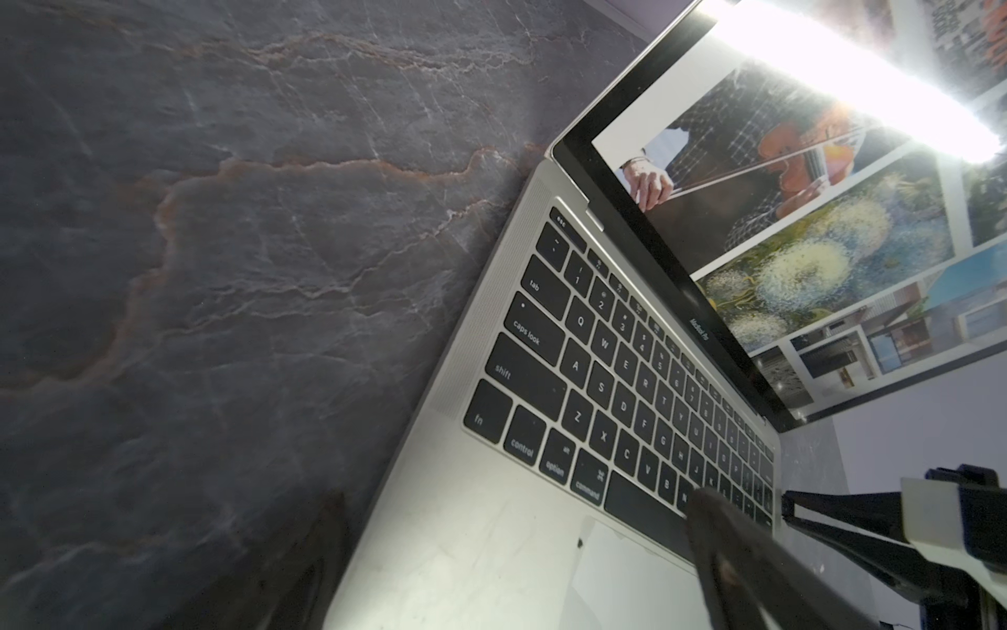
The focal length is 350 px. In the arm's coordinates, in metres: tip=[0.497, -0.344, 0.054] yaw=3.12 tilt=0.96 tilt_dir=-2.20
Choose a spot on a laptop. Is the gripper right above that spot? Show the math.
Laptop: pixel (603, 401)
Going straight down, the gripper lands at: (456, 494)
Gap right in the image ≈ 0.077 m
Gap up in the image ≈ 0.029 m
Image right, in the arm's axes = (cos(yaw), sin(yaw)) = (cos(3.12), sin(3.12)) = (-1.000, 0.022)
Image up, in the arm's axes = (-sin(yaw), cos(yaw)) = (-0.022, -1.000)
Move = gap right × image right + gap up × image up = 0.077 × (-1.000, 0.022) + 0.029 × (-0.022, -1.000) = (-0.078, -0.027) m
Target = tip + move = (0.497, -0.344) + (-0.078, -0.027) = (0.419, -0.371) m
Distance to move = √((-0.078)² + (-0.027)²) = 0.083 m
Lined up (within 0.02 m)? 0.083 ≥ 0.02, so no
